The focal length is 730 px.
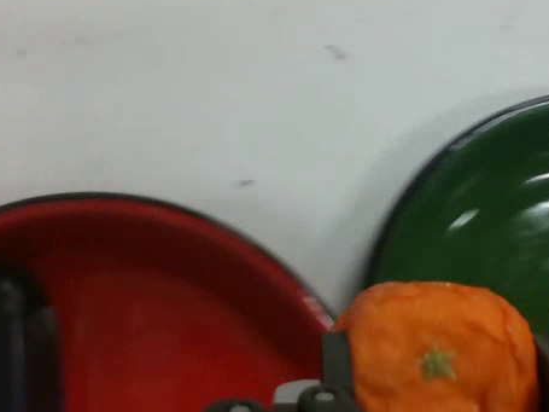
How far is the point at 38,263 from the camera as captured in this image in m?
0.319

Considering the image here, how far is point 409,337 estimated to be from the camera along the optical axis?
163 mm

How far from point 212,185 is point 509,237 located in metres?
0.139

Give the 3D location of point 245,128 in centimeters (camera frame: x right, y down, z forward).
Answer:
(-1.4, -3.7, 35.2)

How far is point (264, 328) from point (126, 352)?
0.064 metres

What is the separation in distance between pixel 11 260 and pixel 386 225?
0.157 m

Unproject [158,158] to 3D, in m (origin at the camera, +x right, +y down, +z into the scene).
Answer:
(-0.054, -0.022, 0.350)

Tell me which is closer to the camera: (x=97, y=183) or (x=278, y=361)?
(x=278, y=361)

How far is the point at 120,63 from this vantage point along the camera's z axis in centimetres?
36.4

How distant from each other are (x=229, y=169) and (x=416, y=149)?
89 millimetres

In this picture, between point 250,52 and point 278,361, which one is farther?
point 250,52

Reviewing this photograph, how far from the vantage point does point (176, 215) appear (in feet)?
0.985

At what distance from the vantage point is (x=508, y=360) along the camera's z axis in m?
0.158

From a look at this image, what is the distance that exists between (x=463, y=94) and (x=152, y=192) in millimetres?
155

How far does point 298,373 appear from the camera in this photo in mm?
304

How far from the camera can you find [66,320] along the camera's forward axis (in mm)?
326

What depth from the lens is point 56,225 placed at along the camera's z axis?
12.14 inches

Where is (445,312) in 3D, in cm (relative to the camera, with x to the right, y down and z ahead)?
(3.9, 2.5, 16.6)

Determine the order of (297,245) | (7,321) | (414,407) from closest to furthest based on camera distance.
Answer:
(414,407) < (7,321) < (297,245)

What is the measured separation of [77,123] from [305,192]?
0.113 m

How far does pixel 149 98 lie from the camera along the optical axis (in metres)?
0.358

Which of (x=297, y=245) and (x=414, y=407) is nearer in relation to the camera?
(x=414, y=407)

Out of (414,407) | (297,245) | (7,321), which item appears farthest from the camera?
(297,245)
